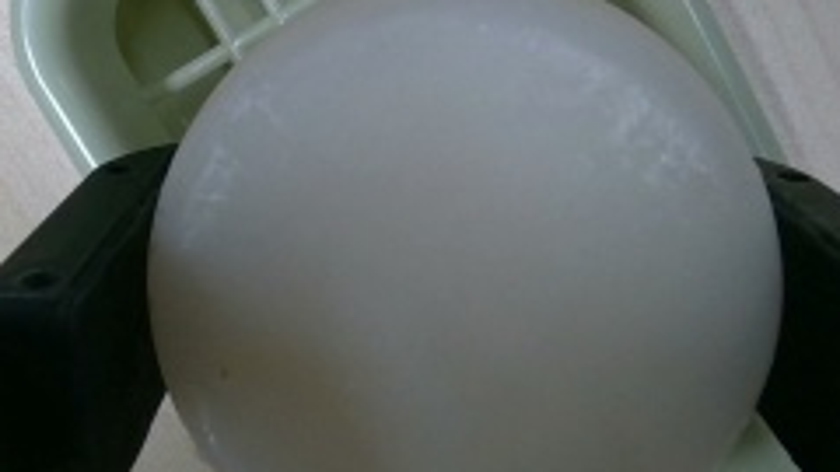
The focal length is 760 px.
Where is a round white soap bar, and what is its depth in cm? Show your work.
Position in the image: (467, 249)
Edge pixels: (152, 263), (778, 263)
Size in the image = 778 - 152 = 626 px
Real size ~ 6.4 cm
Distance from the camera = focal length * real size / size in the image = 760 * 6.4 / 626 = 7.8 cm
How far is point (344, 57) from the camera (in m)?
0.07
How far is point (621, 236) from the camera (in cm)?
7.2
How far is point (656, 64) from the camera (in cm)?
7.2
